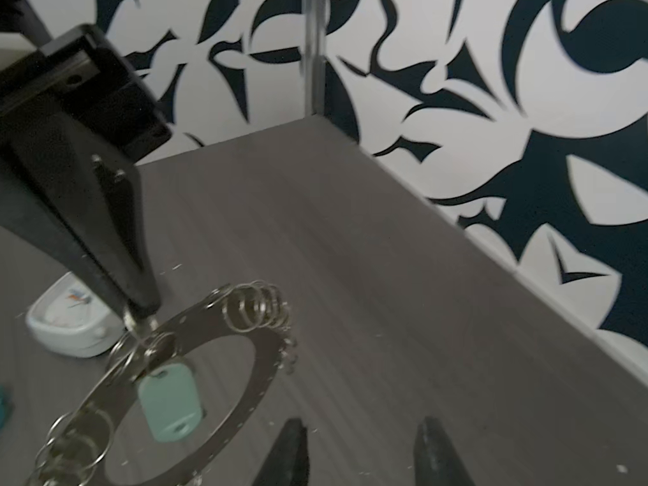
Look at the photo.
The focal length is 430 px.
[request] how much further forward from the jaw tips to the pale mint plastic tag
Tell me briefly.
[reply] Approximately 7.1 centimeters.
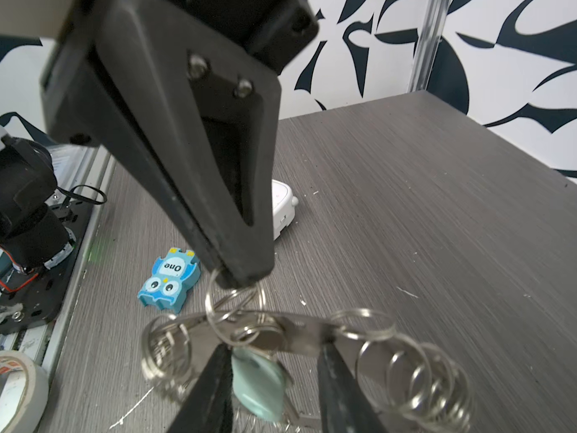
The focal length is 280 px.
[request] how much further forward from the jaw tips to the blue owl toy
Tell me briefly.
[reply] Approximately 20.0 centimeters.
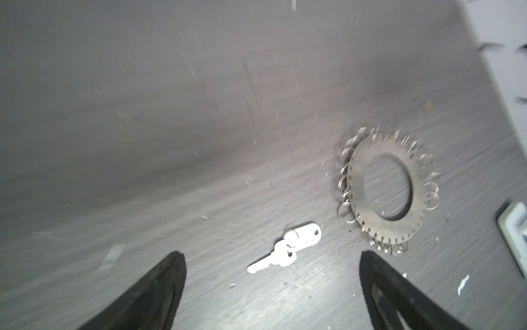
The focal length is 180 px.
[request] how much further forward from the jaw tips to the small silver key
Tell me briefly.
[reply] Approximately 7.7 centimeters.
